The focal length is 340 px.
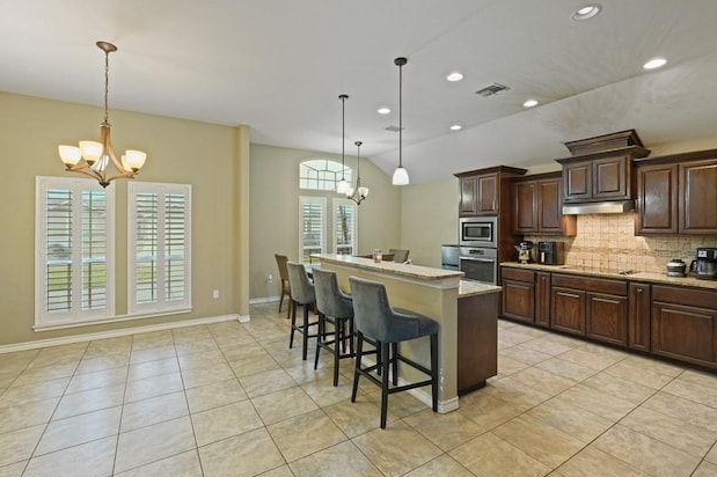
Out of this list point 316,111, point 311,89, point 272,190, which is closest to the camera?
point 311,89

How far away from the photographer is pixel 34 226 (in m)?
4.15

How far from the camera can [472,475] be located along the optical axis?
2.05 meters

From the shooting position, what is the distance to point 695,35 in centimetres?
275

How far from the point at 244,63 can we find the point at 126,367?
3406mm

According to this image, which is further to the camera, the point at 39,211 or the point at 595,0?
the point at 39,211

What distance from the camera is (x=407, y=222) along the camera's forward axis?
8262 millimetres

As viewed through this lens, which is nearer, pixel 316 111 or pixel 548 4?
pixel 548 4

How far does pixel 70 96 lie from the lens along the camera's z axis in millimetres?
4161

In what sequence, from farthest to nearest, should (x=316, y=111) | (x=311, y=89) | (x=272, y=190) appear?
(x=272, y=190) > (x=316, y=111) > (x=311, y=89)

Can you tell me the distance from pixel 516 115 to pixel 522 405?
374 centimetres

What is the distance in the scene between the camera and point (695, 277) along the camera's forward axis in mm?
3824

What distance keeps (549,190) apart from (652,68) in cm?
206

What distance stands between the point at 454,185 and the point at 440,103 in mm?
2894

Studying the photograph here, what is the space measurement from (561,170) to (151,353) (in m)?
6.05

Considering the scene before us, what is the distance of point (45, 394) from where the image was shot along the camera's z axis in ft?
9.94

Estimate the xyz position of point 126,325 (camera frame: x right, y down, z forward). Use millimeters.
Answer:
(-3228, 1217, 4703)

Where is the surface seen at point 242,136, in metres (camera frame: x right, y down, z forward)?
(-1.83, -1.62, 5.31)

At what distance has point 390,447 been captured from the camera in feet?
7.56

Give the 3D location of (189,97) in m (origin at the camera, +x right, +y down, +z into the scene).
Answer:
(-2.12, -1.76, 4.21)

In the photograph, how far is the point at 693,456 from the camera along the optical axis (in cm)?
223

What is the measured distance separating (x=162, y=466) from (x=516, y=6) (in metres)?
3.92
